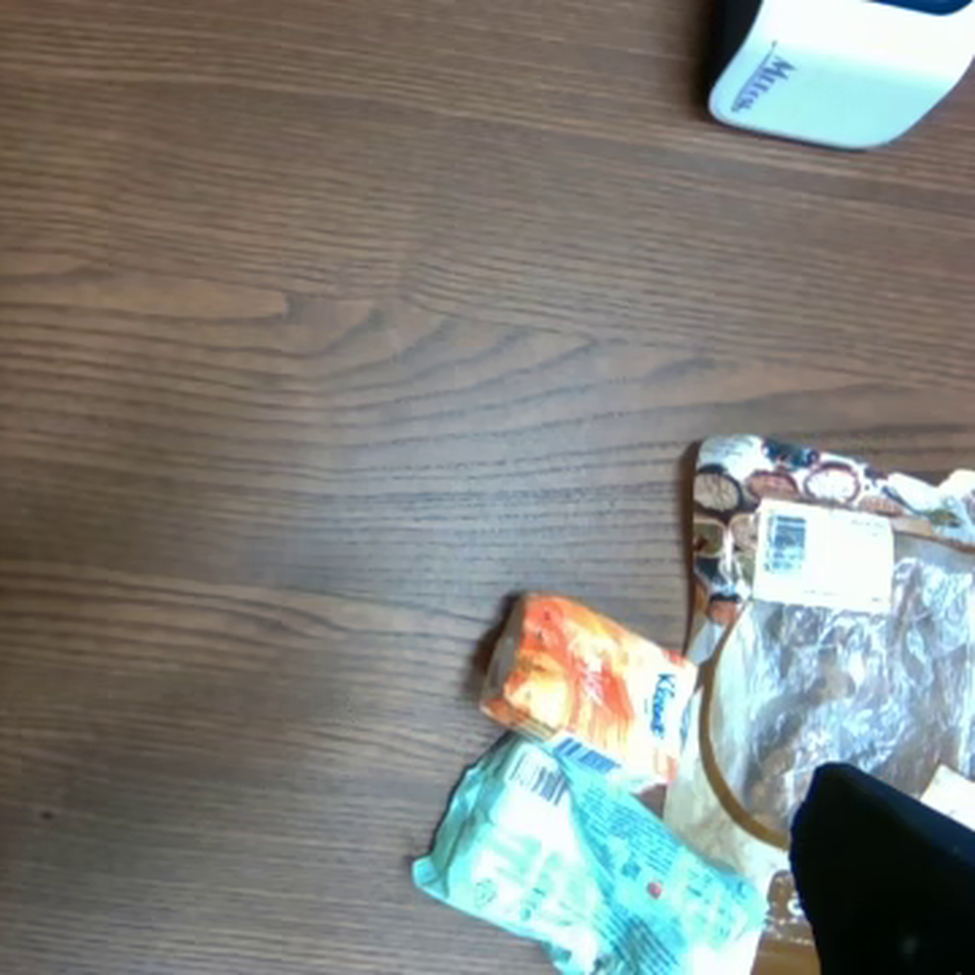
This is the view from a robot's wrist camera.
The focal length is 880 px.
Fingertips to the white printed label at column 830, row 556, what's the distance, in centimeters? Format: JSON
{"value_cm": 30.4}

